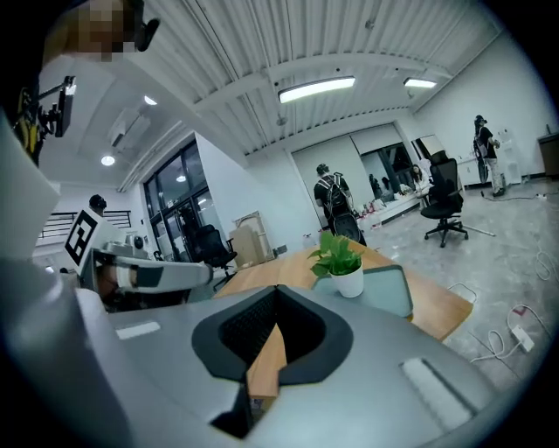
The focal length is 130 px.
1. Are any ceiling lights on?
Yes, some ceiling lights are on.
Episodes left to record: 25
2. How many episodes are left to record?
25 episodes
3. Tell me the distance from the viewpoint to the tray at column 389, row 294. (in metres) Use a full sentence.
The camera is separated from the tray at column 389, row 294 by 0.28 meters.
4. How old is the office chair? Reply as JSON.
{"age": null, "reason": "can't tell from the photo"}
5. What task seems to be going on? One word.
Grasping
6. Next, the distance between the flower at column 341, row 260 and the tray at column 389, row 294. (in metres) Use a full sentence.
The actual distance between the flower at column 341, row 260 and the tray at column 389, row 294 is close to 0.18 meters.
